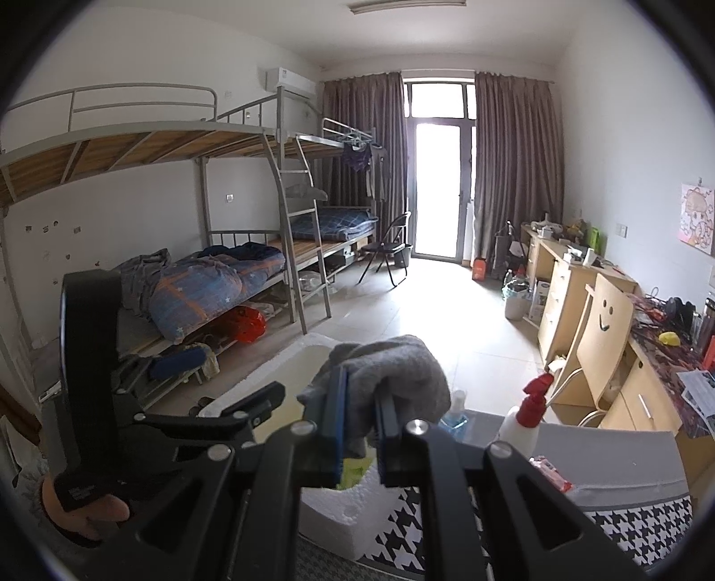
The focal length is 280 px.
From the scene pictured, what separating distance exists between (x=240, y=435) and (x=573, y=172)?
11.520 ft

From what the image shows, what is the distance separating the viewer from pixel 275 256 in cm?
182.2

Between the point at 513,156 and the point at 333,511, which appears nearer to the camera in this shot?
the point at 333,511

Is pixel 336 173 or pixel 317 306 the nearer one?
pixel 317 306

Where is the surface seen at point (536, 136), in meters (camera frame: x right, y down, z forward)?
(2.201, -2.074, 2.355)

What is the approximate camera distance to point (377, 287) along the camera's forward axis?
9.297 feet

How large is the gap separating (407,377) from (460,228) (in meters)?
3.69

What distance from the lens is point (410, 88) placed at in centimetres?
284.3

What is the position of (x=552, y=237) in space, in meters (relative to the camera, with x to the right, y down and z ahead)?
(1.798, -0.616, 2.023)

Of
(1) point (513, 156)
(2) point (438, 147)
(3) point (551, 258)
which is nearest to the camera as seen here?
(3) point (551, 258)

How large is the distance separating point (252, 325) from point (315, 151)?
6.220 feet

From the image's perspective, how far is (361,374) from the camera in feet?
0.36

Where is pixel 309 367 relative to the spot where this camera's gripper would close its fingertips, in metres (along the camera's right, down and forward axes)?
(-0.058, 0.037, 0.182)

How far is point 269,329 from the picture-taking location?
204.8 cm

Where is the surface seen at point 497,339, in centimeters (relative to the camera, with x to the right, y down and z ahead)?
(107.6, 27.0, 191.4)

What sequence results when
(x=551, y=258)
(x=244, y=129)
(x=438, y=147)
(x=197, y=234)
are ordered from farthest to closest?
1. (x=438, y=147)
2. (x=197, y=234)
3. (x=551, y=258)
4. (x=244, y=129)

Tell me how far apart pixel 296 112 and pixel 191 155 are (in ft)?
5.89

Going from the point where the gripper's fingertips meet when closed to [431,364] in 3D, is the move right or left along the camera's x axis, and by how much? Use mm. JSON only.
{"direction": "right", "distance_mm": 31}

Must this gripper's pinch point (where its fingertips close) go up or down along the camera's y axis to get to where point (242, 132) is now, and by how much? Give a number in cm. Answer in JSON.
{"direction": "up", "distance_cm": 106.3}

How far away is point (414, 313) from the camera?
2.33 metres

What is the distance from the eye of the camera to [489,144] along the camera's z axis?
2.67 metres

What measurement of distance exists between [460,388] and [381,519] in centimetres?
142.6

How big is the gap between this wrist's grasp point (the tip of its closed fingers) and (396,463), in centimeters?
6.4

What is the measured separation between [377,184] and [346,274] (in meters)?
1.23

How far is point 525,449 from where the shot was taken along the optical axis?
0.20m

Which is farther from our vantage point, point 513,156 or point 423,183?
point 423,183

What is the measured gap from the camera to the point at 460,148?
2981mm
